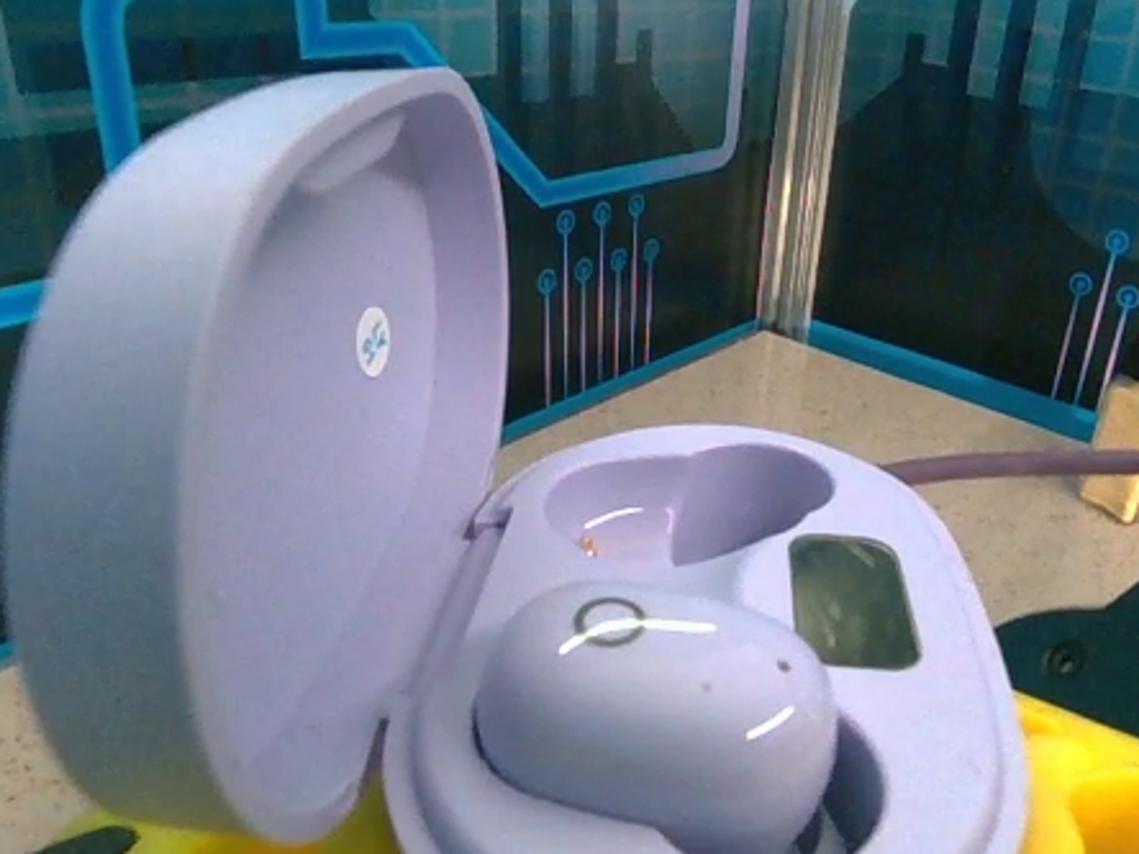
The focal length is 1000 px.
Jaw opening for the seated earbud? I need it in centimetres. -> around 1.3 cm
What's the real length of the seated earbud, longest dimension? I need it in centimetres. -> around 2.0 cm
